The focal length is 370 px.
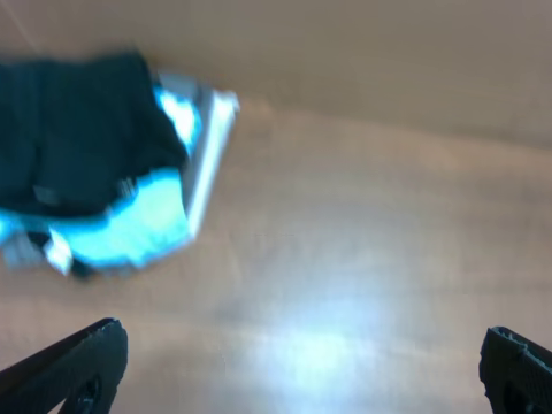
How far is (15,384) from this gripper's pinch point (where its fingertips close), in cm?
5.8

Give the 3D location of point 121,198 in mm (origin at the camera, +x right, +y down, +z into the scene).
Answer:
(-168, -9, 422)

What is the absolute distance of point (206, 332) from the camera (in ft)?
1.59

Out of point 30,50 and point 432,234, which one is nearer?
point 432,234

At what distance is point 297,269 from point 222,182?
17.5 cm

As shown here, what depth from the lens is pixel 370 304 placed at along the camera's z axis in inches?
20.23

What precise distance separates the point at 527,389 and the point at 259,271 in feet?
1.50

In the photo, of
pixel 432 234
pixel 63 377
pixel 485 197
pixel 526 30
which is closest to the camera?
pixel 63 377

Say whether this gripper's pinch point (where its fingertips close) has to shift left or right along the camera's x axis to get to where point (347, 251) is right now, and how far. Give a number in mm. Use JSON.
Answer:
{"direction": "right", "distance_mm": 100}

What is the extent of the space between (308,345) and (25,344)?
341 millimetres

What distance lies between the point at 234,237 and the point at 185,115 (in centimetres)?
17.9

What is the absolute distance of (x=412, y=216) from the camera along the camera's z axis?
57.6 cm

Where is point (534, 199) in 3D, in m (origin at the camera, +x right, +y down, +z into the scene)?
(0.447, -0.013, 0.609)

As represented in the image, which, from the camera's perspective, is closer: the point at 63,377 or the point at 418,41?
the point at 63,377

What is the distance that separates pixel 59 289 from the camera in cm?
49.4

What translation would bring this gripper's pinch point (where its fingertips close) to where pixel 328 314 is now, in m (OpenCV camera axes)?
(0.065, 0.112, 0.409)

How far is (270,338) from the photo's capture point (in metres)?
0.49

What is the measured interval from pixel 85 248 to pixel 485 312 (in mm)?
537

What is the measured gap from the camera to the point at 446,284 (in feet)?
1.75

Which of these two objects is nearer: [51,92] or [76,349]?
[76,349]

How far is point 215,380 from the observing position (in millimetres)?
462

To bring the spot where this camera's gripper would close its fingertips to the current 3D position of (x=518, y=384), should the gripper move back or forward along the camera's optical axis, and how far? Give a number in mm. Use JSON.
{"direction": "back", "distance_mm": 19}

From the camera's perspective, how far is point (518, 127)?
626mm

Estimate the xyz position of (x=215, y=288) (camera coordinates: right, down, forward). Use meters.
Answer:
(-0.080, 0.109, 0.509)

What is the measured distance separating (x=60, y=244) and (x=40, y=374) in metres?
0.42

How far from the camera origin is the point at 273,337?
0.49 m

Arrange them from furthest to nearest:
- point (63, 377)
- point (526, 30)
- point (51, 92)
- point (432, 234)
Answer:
point (432, 234) > point (526, 30) > point (51, 92) > point (63, 377)
